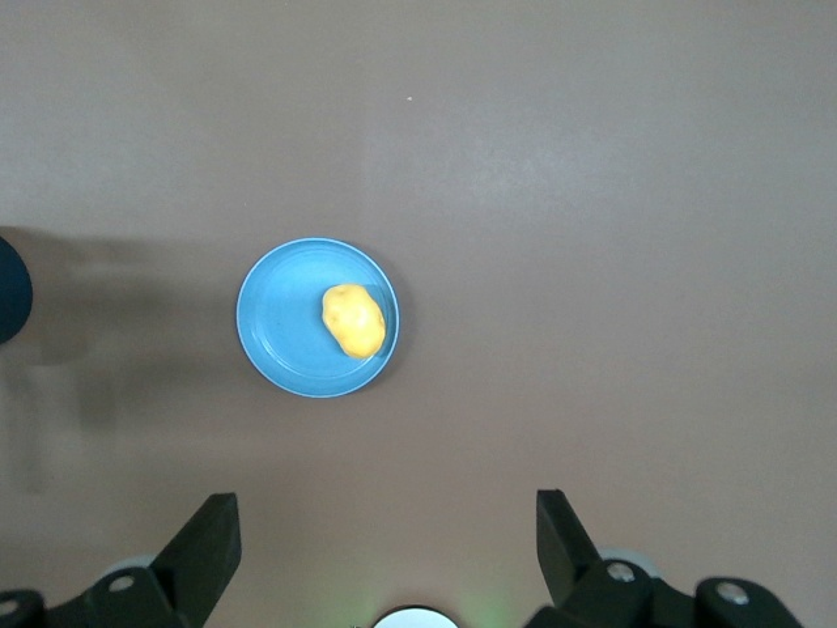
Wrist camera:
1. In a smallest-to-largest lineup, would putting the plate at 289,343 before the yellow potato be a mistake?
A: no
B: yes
B
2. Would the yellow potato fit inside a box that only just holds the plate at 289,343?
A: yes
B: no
A
